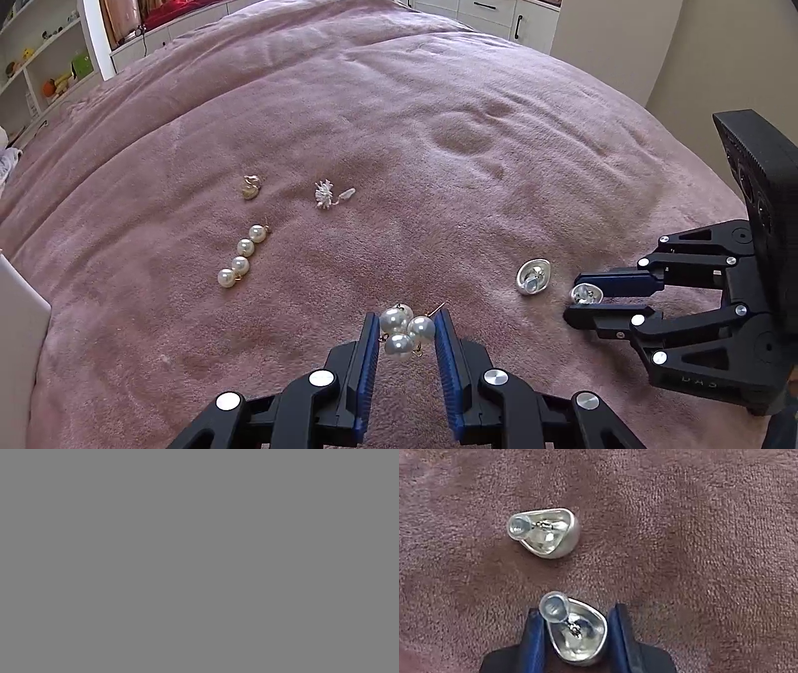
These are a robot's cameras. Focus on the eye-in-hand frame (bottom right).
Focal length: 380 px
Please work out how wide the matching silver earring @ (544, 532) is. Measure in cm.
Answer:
About 2.4 centimeters, judging by the image.
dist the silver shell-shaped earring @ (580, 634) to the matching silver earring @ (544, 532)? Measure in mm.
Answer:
roughly 38 millimeters
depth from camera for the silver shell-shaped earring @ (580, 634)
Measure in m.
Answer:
It's roughly 0.114 meters from the lens.
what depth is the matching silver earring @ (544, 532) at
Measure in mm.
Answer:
I'd estimate 132 millimeters.
